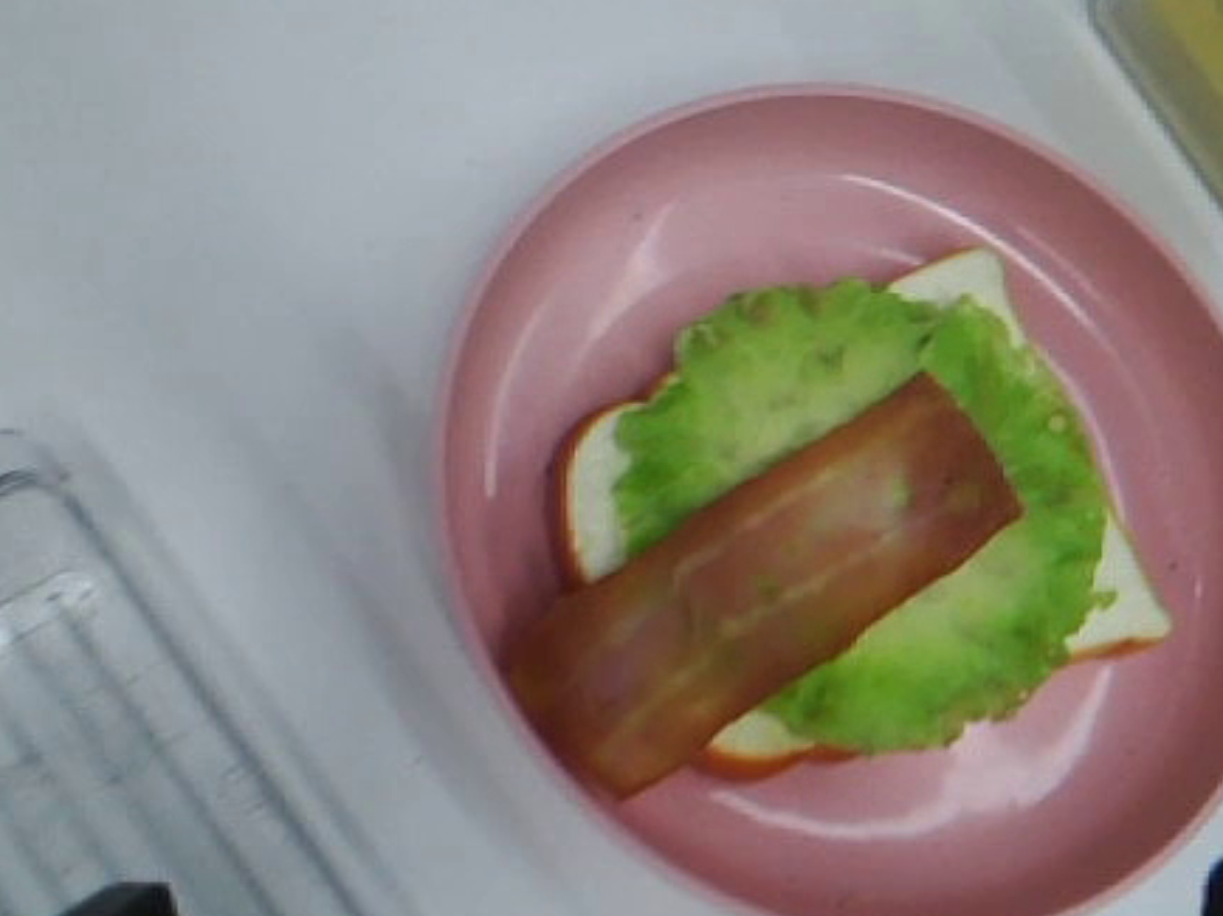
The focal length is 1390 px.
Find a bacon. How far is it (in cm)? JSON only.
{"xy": [649, 658], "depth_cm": 30.1}
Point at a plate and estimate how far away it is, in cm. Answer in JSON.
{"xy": [1001, 832], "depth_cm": 33.6}
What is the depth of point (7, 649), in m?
0.30
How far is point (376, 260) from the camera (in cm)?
34.0
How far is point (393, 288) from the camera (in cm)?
33.9
